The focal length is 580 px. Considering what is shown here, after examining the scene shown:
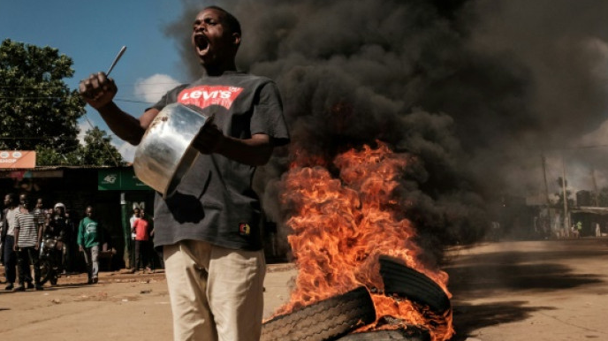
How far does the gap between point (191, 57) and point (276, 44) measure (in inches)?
60.3

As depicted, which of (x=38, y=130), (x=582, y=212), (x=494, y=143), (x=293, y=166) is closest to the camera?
(x=293, y=166)

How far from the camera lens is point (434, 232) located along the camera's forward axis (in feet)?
23.0

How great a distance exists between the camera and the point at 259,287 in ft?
7.85

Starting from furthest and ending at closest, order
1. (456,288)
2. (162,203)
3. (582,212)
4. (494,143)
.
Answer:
(582,212) → (456,288) → (494,143) → (162,203)

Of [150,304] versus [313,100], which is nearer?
[313,100]

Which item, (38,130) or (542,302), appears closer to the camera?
(542,302)

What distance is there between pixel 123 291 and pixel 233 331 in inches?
375

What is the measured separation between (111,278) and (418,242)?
10.6 metres

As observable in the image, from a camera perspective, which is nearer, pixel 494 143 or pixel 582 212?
pixel 494 143

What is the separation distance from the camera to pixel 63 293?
10743 mm

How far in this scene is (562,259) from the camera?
16.6 metres

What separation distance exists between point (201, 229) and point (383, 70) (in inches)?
220

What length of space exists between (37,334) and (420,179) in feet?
15.2

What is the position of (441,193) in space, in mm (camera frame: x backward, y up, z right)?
(-7307, -293, 1708)

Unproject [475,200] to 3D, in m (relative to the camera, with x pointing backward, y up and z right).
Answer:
(-7.50, -0.39, 2.19)

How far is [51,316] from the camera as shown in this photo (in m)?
7.53

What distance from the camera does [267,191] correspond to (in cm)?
669

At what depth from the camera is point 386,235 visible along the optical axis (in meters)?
5.95

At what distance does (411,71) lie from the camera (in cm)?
787

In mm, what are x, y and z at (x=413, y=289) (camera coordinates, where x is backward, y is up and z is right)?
(-4916, -1004, 918)

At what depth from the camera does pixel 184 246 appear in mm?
2340

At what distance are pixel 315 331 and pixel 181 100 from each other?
243 centimetres
